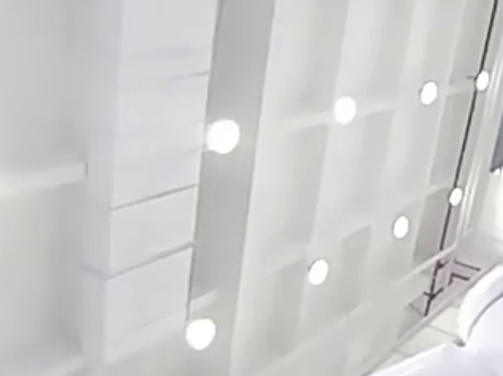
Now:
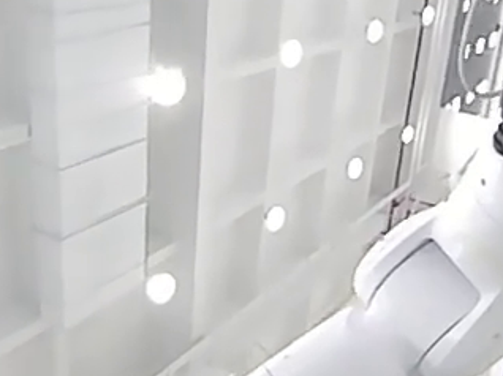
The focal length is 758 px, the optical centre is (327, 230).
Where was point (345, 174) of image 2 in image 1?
[391, 232]
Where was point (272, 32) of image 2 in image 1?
[328, 89]
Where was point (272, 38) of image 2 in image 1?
[328, 95]
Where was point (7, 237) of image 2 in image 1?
[56, 270]
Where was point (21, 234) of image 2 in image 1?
[70, 268]
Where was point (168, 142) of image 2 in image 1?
[218, 190]
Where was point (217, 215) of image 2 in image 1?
[261, 262]
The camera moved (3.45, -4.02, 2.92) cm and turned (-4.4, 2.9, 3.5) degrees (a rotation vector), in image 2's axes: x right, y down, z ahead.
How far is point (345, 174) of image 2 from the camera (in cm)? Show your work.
Match in image 1: (391, 232)
Lens distortion: small
Corrected for the turn = (391, 232) rotated by (4.4, -2.9, -3.5) degrees = (351, 171)
Disparity in x = 351 - 345 = 6 px, too small to triangulate
Estimated depth ≈ 661.4 cm
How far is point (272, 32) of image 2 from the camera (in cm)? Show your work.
Match in image 1: (328, 89)
Lens distortion: small
Corrected for the turn = (328, 89) rotated by (4.4, -2.9, -3.5) degrees = (279, 29)
Disparity in x = 279 - 272 = 7 px, too small to triangulate
Estimated depth ≈ 536.3 cm
